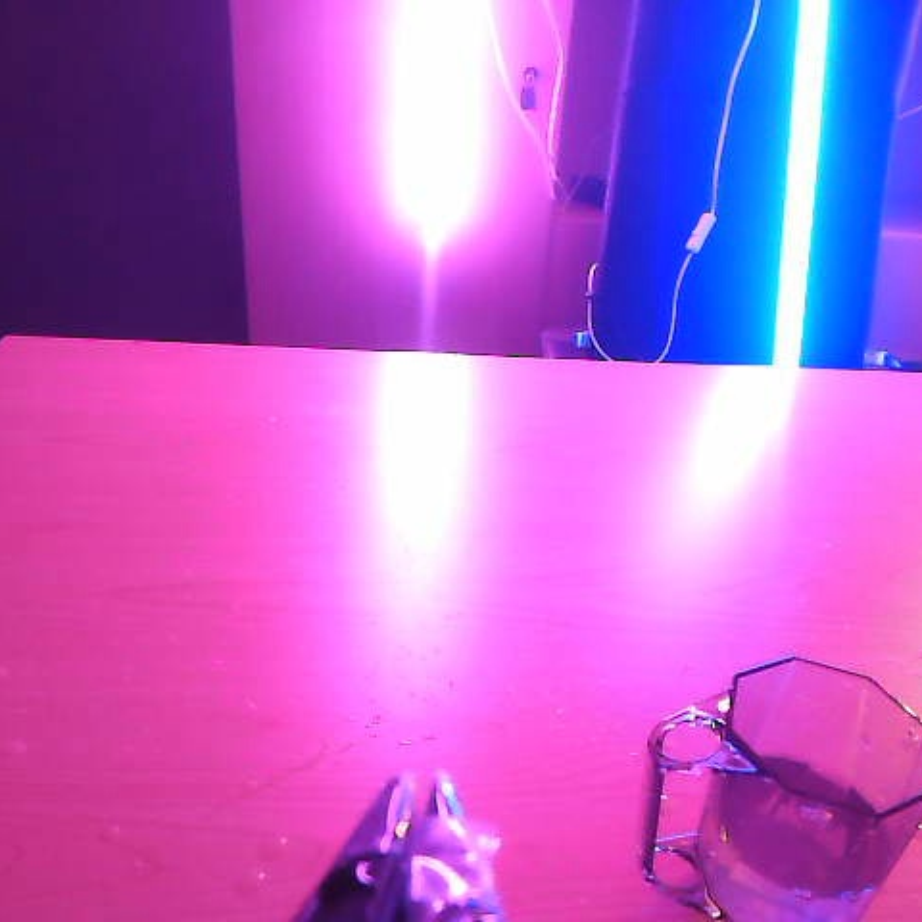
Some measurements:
**Question:** From fingertips to the mug seen at (824,798), what's the distance?
**Answer:** ~0.260 meters.

